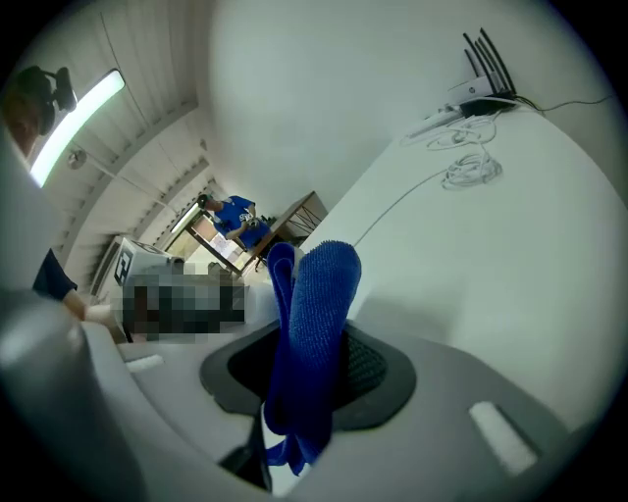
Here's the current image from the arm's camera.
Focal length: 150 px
Question: What's nearer the camera in this picture, the folded blue microfibre cloth at x=319, y=293 or the point at x=443, y=264?
Answer: The folded blue microfibre cloth at x=319, y=293.

Question: Let me know whether the point at x=209, y=261 is farther from the camera than 7 m. Return a boolean.
Answer: False

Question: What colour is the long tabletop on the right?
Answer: The long tabletop is white.

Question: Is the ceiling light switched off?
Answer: No, the ceiling light is glowing brightly.

Question: I want to know how far the point at x=294, y=302 is from the camera.
Answer: 0.079 m.

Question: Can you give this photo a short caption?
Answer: Gripper holding a folded cloth

